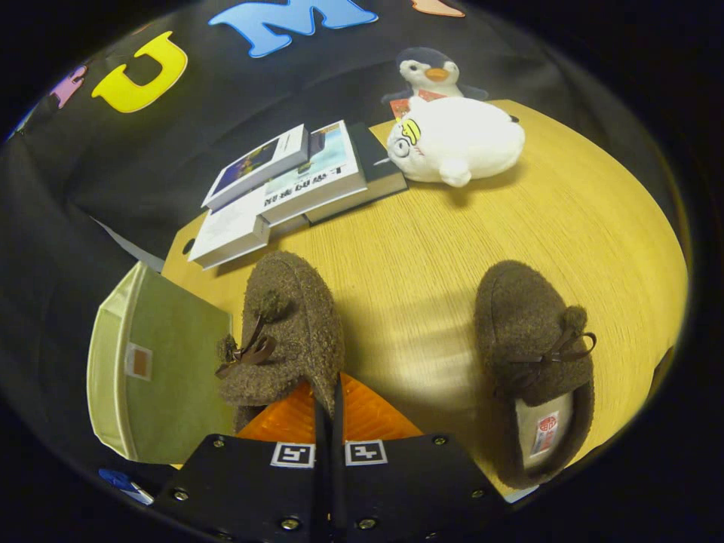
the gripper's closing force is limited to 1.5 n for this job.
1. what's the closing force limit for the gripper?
1.5 n
2. Say the depth of the storage box at (165, 369). Give it in m.
0.177 metres
3. camera to the white plush toy at (455, 139) distance pls
Give it in m.
0.239 metres
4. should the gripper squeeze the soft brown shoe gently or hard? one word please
gently
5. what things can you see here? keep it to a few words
shoes, plush toys, books, green bin, letters
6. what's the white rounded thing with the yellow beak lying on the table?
it's a white plush bird toy.
